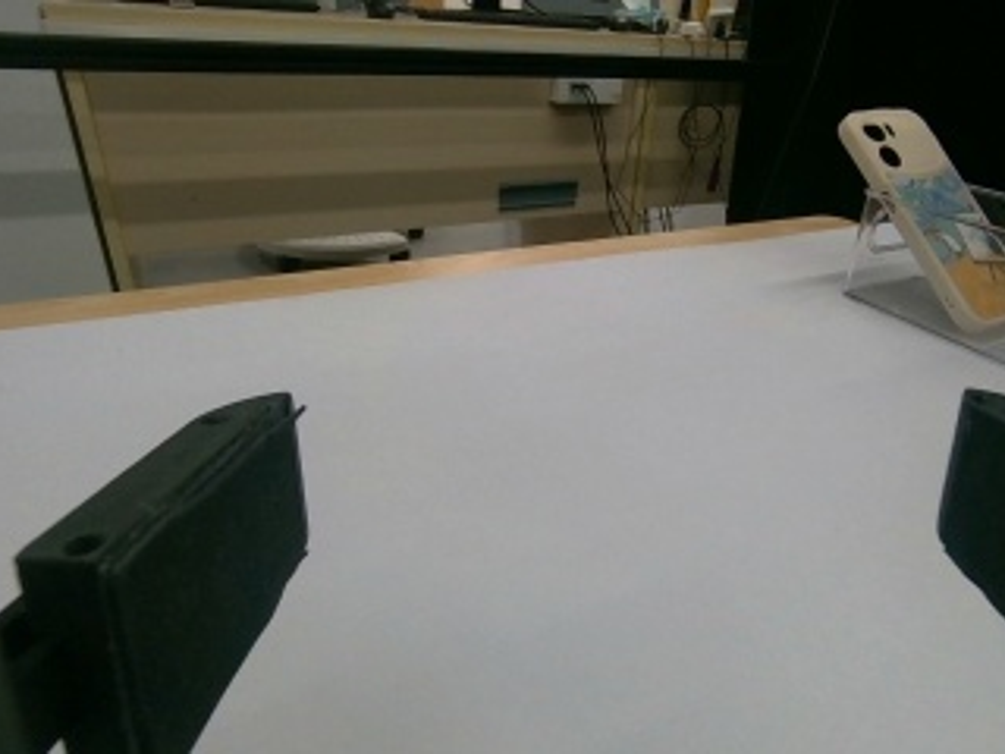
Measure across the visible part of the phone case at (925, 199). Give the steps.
Real size ≈ 16.9 cm
Endpoints: (871, 112), (1004, 325)
Apparent size = √((1004 - 871)² + (325 - 112)²) = 251 px
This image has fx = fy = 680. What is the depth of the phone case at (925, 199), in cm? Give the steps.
Depth = focal length · real size / apparent size = 680 · 16.9 / 251 = 45.8 cm
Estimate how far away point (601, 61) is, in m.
1.222
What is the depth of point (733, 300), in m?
0.461
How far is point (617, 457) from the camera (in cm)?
28.9
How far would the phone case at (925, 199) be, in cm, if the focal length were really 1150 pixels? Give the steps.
Depth = focal length · real size / apparent size = 1150 · 16.9 / 251 = 77.4 cm
